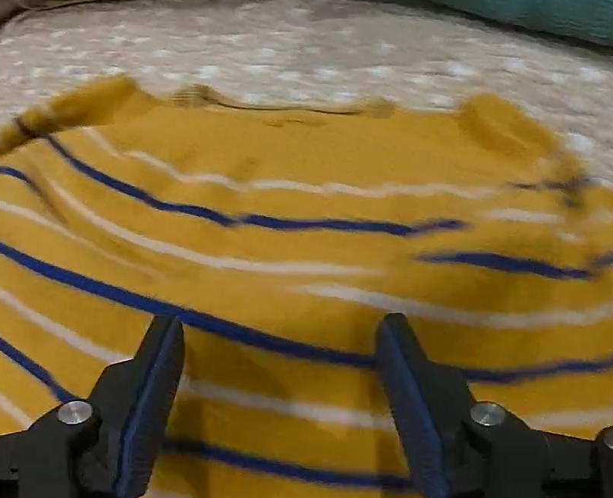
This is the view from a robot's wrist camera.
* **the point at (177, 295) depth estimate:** 172 mm
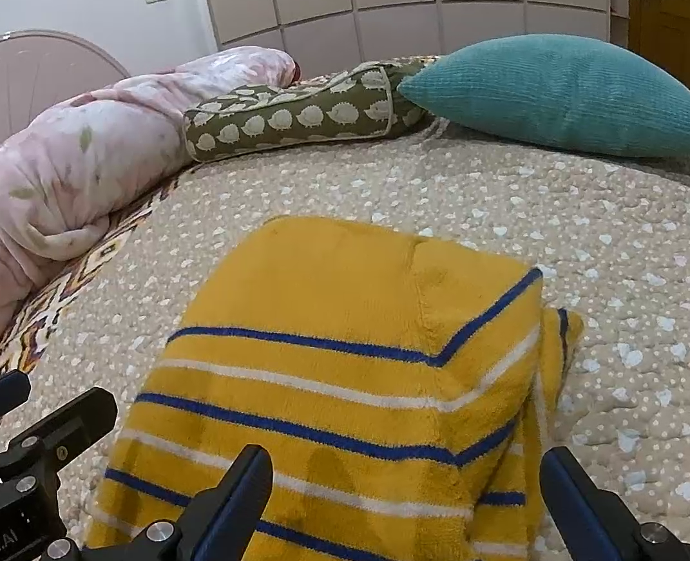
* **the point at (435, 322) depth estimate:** 168 mm
